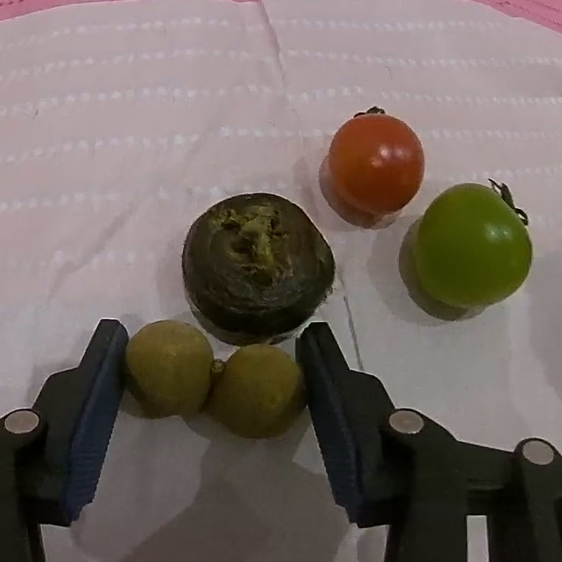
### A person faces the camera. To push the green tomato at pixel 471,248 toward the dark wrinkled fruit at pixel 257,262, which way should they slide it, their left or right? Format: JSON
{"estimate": "right"}

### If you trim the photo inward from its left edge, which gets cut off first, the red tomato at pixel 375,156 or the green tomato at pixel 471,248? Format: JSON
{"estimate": "the red tomato"}

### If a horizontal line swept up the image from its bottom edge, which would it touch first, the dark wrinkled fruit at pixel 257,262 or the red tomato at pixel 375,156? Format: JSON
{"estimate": "the dark wrinkled fruit"}

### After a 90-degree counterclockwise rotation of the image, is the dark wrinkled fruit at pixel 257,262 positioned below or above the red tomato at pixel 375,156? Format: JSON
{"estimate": "below"}

